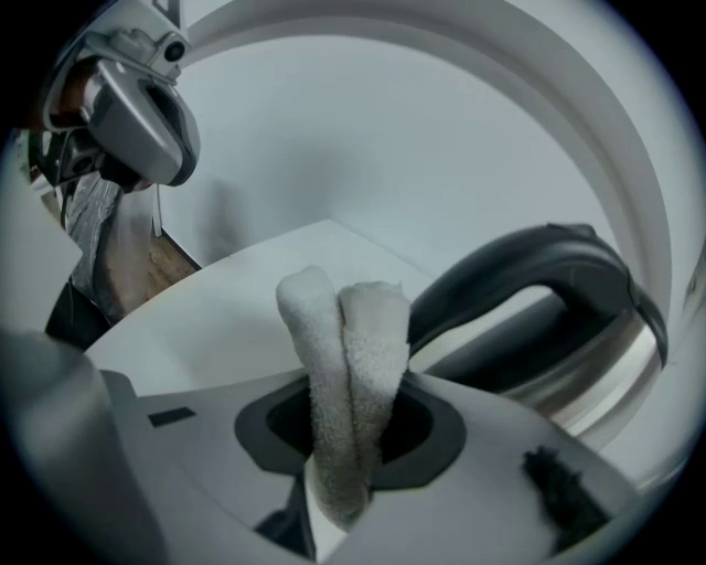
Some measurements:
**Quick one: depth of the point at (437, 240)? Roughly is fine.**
approximately 0.42 metres

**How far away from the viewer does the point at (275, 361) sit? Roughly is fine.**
approximately 0.14 metres

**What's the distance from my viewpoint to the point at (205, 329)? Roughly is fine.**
approximately 0.12 metres

